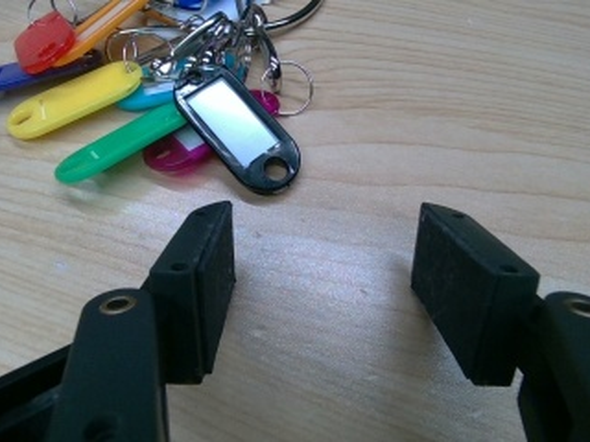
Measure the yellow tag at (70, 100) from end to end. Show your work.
Real size ≈ 4.7 cm
Edges: (8, 129), (139, 70)
Apparent size = sqrt((139 - 8)^2 + (129 - 70)^2) = 144 px
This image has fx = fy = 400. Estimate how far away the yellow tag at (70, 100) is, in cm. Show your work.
Depth = focal length * real size / apparent size = 400 * 4.7 / 144 = 13.1 cm
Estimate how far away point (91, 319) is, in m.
0.06
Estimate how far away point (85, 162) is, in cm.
11.5
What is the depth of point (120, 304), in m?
0.07
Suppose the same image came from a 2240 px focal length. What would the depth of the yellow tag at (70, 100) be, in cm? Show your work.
Depth = focal length * real size / apparent size = 2240 * 4.7 / 144 = 73.1 cm
